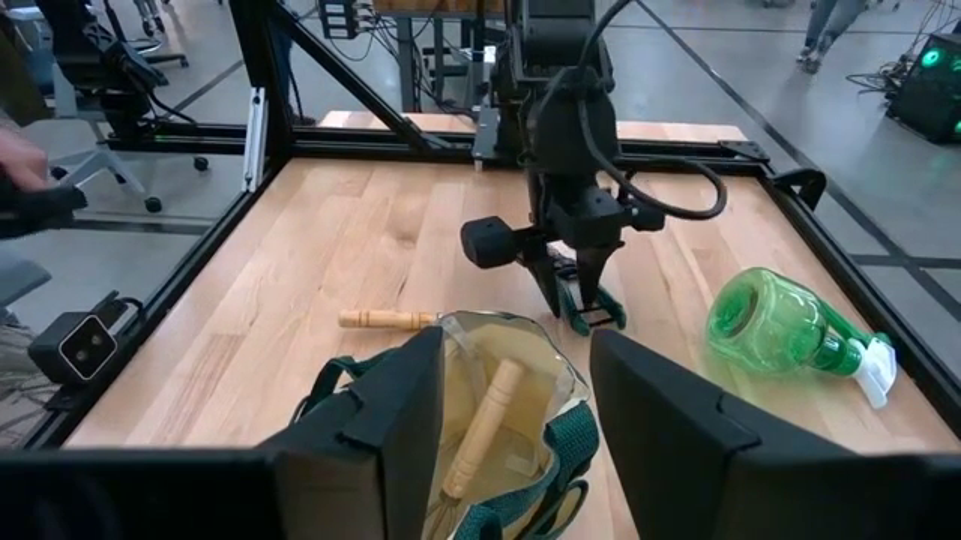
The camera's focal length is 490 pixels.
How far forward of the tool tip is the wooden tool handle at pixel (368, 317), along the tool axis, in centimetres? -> 31.9 cm
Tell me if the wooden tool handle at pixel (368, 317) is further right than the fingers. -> no
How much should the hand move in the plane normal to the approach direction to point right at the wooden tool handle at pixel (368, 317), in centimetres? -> left: 11.6 cm; down: 14.7 cm
